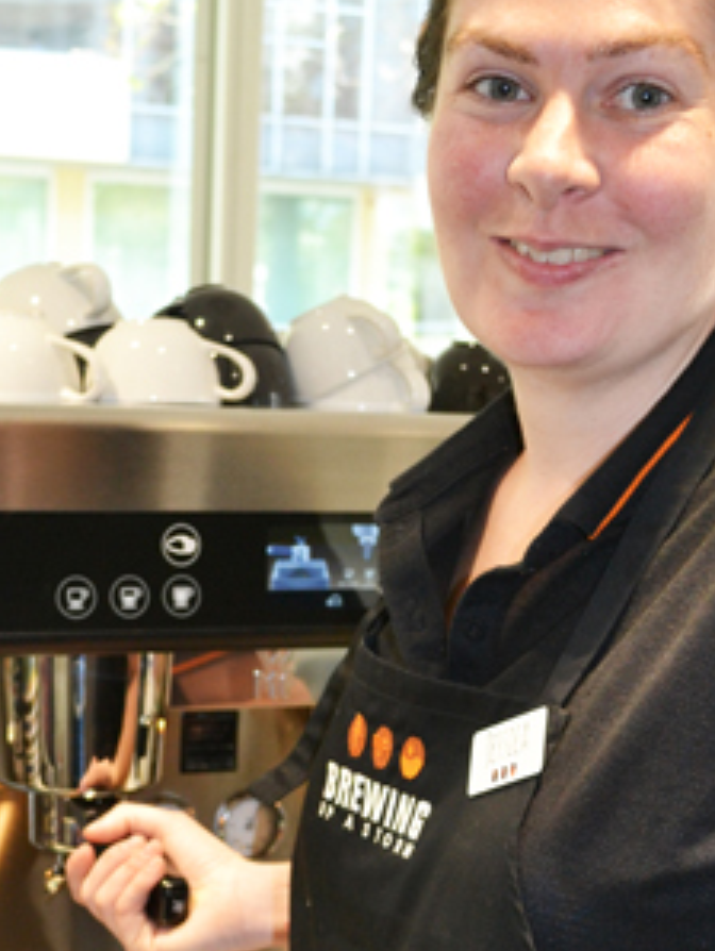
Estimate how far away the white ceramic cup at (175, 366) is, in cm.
121.2
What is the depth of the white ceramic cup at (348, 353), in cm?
134.9
